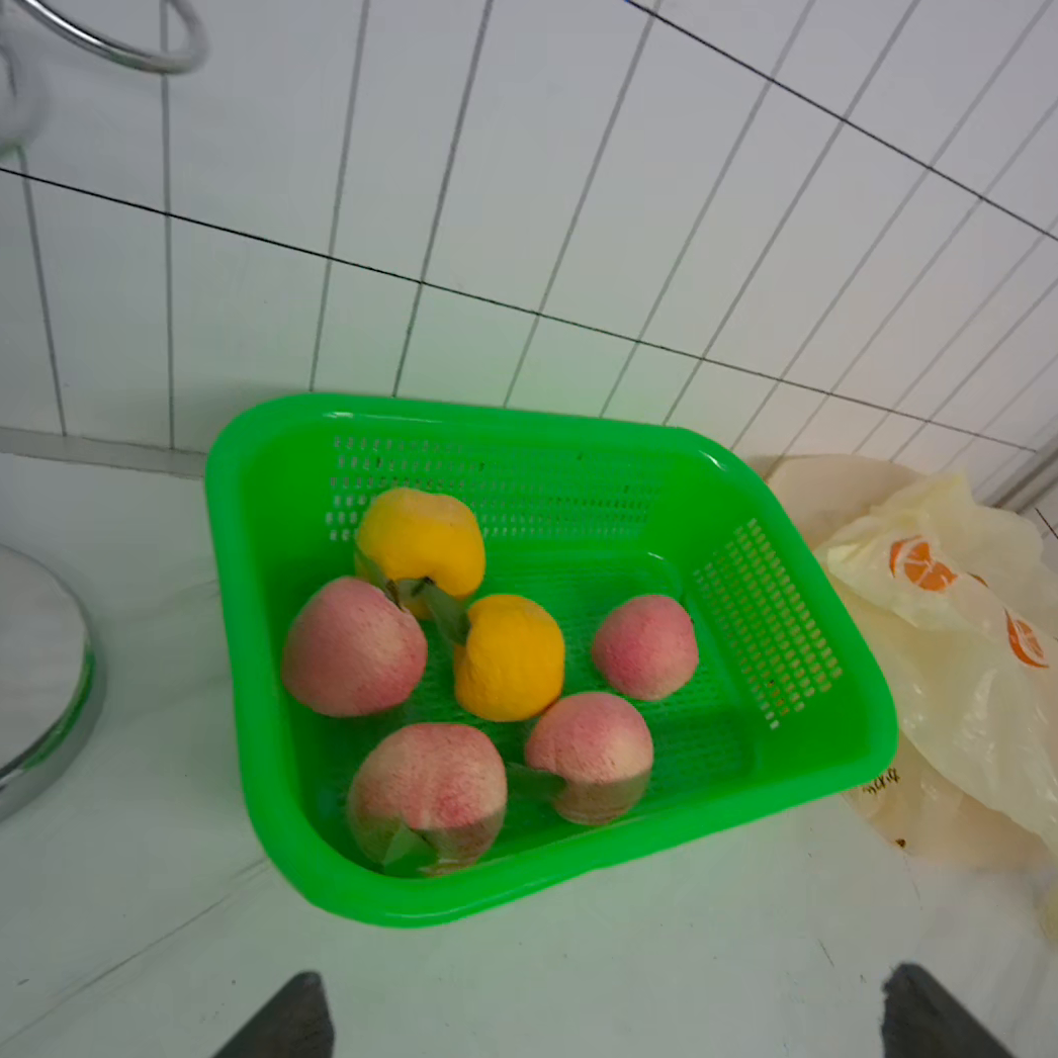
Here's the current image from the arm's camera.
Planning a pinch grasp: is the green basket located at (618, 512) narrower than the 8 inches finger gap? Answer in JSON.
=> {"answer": false}
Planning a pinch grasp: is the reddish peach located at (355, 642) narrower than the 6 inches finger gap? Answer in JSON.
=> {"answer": true}
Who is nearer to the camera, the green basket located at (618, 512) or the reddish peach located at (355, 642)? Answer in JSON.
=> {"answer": "reddish peach"}
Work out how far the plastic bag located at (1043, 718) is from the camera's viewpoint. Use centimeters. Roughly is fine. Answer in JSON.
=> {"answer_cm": 45}
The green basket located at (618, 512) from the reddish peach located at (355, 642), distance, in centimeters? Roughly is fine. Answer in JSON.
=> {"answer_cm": 25}
